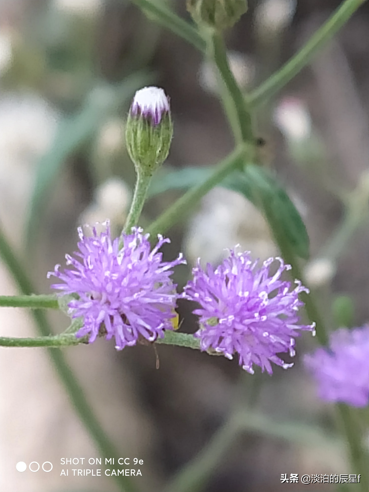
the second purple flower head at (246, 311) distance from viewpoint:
0.057 meters
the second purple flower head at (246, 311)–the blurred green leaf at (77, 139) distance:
0.043 meters
